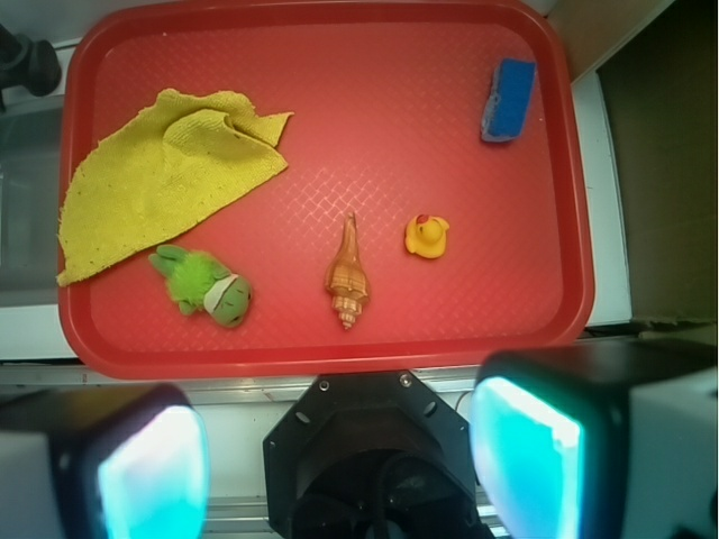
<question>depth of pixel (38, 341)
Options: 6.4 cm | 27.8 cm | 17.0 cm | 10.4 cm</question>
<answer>27.8 cm</answer>
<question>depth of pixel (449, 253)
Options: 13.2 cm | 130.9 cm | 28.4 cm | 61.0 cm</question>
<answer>28.4 cm</answer>
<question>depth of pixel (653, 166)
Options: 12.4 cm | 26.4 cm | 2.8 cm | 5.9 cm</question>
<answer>26.4 cm</answer>
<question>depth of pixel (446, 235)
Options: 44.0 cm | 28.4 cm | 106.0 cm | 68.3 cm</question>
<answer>28.4 cm</answer>
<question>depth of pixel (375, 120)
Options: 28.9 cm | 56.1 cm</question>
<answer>28.9 cm</answer>
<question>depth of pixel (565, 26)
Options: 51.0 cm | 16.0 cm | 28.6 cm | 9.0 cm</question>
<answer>28.6 cm</answer>
